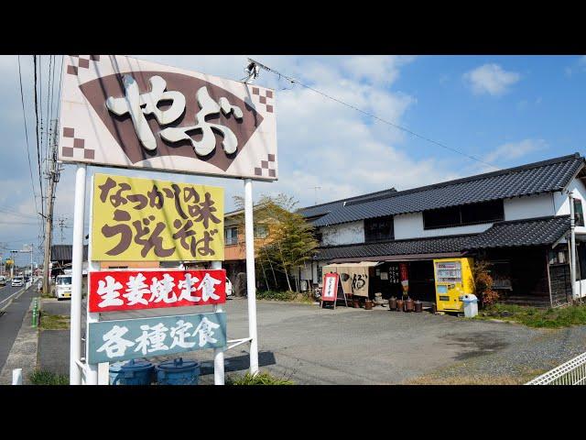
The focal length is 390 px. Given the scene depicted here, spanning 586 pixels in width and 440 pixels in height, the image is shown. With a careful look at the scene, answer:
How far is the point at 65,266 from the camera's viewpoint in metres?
46.3

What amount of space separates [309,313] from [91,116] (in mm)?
12964

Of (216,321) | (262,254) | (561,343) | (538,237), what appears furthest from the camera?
(262,254)

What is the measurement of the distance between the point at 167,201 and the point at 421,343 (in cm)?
698

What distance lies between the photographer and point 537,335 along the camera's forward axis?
9.64m

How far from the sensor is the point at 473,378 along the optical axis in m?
6.14

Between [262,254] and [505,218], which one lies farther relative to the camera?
[262,254]

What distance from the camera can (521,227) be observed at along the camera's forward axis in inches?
560

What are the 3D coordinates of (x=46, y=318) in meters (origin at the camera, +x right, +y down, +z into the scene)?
(-9.45, 3.77, 15.05)

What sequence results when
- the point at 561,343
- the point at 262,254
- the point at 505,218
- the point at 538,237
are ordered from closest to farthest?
the point at 561,343 < the point at 538,237 < the point at 505,218 < the point at 262,254

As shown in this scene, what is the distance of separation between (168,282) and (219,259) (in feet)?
2.49

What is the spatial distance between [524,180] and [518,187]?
0.64m

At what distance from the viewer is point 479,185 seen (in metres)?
17.0

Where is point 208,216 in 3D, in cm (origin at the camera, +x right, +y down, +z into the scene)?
(-118, -4, 549)

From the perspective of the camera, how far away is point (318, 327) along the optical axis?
12242mm

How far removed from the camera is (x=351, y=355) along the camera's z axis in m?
8.12

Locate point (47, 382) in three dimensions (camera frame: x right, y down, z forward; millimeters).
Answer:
(-3645, 2410, 5828)

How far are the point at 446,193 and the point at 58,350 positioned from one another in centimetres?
1588

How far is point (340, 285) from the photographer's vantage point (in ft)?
62.4

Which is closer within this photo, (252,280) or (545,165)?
(252,280)

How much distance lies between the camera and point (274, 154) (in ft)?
20.8

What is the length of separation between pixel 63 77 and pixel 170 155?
1.52 metres

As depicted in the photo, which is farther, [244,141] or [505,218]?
[505,218]
